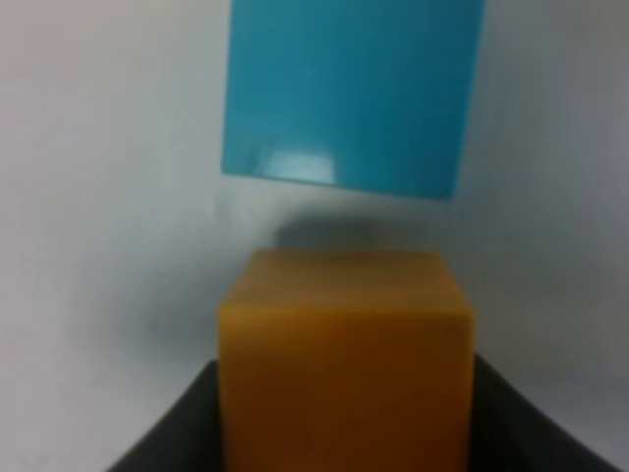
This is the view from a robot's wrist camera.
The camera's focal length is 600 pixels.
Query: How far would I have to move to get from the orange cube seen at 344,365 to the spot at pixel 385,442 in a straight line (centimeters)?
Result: 1.7 cm
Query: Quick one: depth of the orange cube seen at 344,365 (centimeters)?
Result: 10.2 cm
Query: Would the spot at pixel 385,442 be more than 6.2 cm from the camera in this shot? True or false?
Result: true
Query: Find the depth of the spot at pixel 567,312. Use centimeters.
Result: 13.3 cm
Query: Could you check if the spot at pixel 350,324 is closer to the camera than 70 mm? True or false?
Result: false
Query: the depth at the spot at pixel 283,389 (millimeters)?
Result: 104 mm
